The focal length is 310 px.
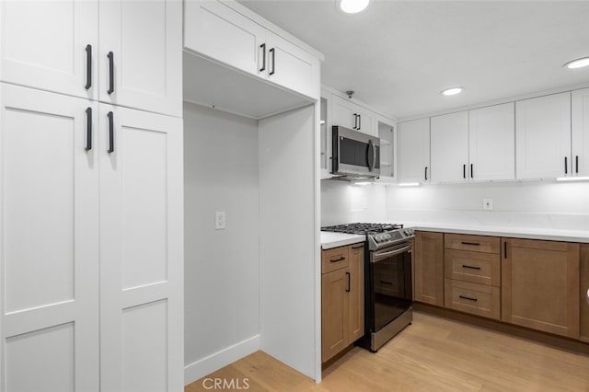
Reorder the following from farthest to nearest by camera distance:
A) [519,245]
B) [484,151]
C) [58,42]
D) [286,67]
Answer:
1. [484,151]
2. [519,245]
3. [286,67]
4. [58,42]

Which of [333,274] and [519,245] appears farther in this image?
[519,245]

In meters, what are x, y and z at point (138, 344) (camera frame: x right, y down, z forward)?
(-0.63, 0.60, 1.24)

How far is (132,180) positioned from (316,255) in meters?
1.24

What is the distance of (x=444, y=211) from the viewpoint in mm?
3639

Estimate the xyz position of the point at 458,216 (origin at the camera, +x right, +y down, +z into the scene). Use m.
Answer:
(1.89, 0.24, 3.53)

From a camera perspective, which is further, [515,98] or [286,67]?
[515,98]

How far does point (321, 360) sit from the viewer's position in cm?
207

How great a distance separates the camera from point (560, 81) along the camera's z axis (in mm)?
2604

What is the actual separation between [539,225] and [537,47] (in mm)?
1837

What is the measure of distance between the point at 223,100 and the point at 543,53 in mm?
2209

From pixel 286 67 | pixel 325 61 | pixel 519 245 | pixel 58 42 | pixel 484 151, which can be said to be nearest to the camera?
pixel 58 42

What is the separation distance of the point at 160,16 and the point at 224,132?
102cm

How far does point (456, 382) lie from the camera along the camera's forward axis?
2.04m

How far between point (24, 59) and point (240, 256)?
1.71 m

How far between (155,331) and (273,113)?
5.40 ft

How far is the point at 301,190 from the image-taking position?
85.2 inches

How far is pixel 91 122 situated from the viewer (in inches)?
43.0

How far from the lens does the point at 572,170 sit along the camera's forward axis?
2.71 meters

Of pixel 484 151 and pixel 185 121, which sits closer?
pixel 185 121

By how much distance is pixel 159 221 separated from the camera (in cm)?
128

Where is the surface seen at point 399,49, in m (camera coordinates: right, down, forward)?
(0.70, -0.98, 2.05)

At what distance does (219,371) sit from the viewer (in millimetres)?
2184
